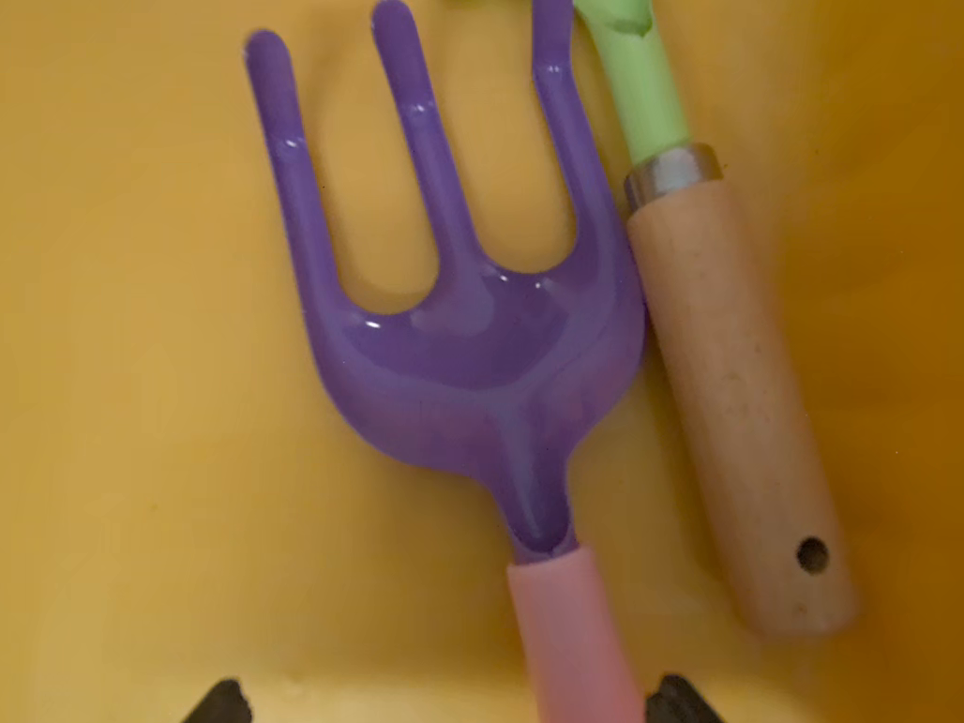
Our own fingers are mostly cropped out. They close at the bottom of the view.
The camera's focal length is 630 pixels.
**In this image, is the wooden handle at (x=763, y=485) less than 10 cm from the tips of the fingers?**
Yes

